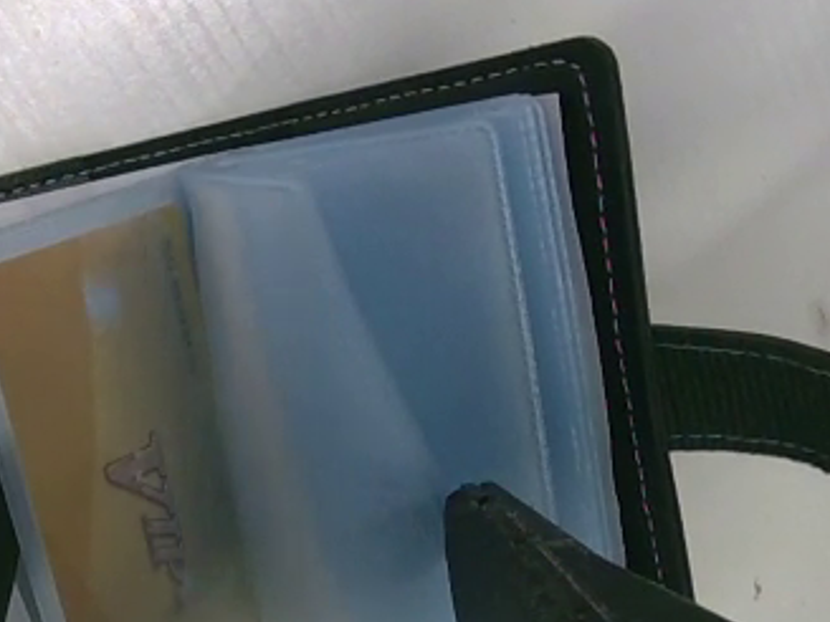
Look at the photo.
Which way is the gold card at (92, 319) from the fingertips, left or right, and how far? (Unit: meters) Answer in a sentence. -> The arm's lateral step to align the jaws with the gold card at (92, 319) is 0.021 m to the left.
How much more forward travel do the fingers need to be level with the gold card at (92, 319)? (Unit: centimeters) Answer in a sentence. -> Moving straight along its axis, the tool tip reaches the level of the gold card at (92, 319) after 2.0 cm.
